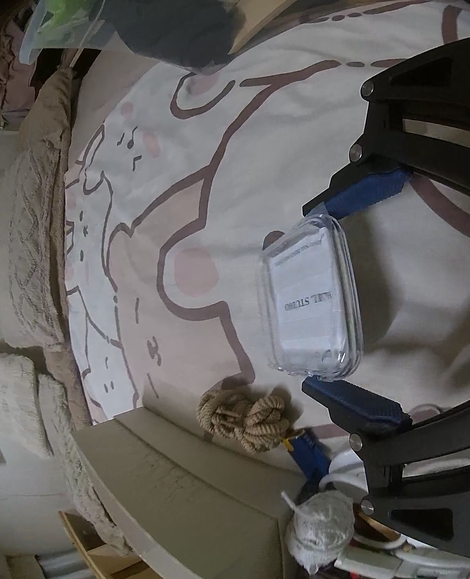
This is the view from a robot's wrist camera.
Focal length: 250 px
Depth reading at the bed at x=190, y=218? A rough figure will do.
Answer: It's roughly 0.21 metres from the lens.
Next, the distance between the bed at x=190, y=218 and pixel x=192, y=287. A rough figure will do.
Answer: Close to 0.06 metres.
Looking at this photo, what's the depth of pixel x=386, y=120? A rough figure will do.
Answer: 0.06 metres.
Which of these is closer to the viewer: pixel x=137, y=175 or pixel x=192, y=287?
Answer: That would be pixel x=192, y=287.
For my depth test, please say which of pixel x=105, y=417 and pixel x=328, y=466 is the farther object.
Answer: pixel x=105, y=417
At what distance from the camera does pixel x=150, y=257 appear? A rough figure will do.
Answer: About 0.26 metres from the camera.
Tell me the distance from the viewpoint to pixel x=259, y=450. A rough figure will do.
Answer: The depth is 0.15 metres.
